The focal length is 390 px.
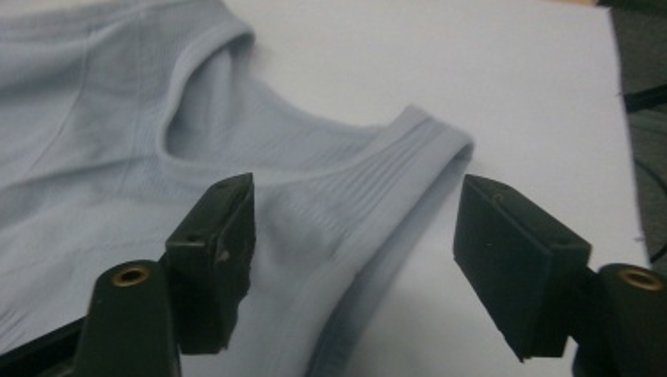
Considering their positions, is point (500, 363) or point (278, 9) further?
point (278, 9)

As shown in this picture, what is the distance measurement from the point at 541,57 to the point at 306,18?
194 millimetres

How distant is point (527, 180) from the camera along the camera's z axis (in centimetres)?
23.5

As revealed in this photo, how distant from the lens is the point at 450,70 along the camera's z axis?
0.972 ft

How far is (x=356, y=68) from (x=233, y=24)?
0.10 meters

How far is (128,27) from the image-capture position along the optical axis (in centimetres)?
24.6

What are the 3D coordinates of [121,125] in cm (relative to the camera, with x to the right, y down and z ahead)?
(-13.7, -4.1, 24.3)

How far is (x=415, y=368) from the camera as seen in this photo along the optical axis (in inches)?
6.76

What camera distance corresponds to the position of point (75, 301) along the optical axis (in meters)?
0.18

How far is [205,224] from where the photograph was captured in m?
0.07

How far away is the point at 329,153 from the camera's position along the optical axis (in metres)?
0.24

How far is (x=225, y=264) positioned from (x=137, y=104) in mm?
220

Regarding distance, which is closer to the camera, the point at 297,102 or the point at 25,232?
the point at 25,232

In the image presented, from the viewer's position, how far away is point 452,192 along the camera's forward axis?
0.746ft

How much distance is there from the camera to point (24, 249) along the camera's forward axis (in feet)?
0.63

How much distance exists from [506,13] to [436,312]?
0.29 metres

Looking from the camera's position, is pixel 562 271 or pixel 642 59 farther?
pixel 642 59

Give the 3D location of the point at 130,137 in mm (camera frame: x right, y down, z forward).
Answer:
(-128, -32, 238)

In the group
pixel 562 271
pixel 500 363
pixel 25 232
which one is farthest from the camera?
pixel 25 232

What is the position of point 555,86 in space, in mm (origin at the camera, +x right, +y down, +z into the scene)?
(163, -75, 287)

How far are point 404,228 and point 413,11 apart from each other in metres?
0.23

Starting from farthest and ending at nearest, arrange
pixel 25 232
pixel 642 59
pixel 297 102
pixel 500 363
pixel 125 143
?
pixel 642 59
pixel 297 102
pixel 125 143
pixel 25 232
pixel 500 363

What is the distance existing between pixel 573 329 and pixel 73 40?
0.30 meters
